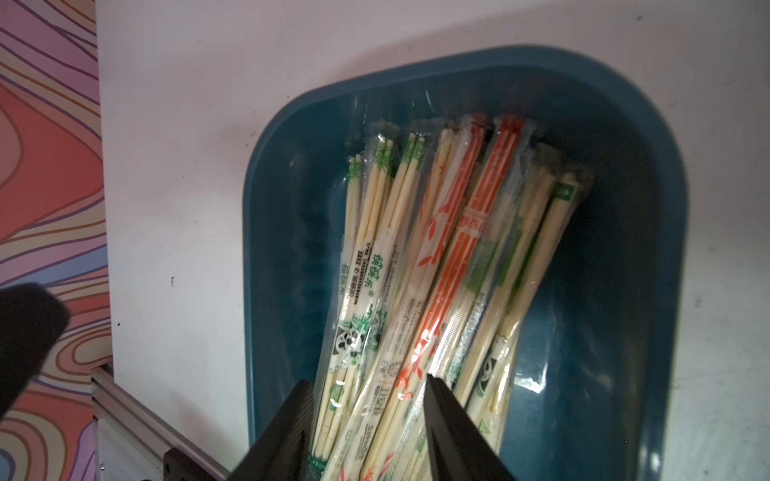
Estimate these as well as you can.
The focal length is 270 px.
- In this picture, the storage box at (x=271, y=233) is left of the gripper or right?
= left
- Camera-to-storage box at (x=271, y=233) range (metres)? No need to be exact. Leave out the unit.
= 0.16
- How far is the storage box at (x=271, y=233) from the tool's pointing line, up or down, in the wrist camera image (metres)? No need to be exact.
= 0.02 up
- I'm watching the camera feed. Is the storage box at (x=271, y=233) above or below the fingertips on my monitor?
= above
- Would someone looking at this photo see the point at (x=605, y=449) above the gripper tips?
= no
